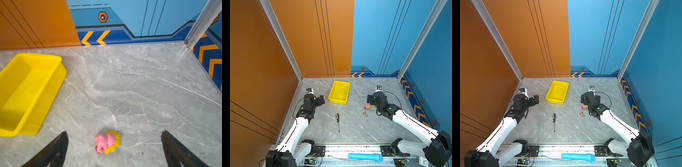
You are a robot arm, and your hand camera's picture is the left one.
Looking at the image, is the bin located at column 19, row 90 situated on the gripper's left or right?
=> Looks like left.
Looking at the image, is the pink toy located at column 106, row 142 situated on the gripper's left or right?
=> Looks like left.
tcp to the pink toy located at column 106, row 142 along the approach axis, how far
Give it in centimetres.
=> About 8.5 cm along the axis.
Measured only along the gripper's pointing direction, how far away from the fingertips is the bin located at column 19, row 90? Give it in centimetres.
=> I'd say 24.3 cm.
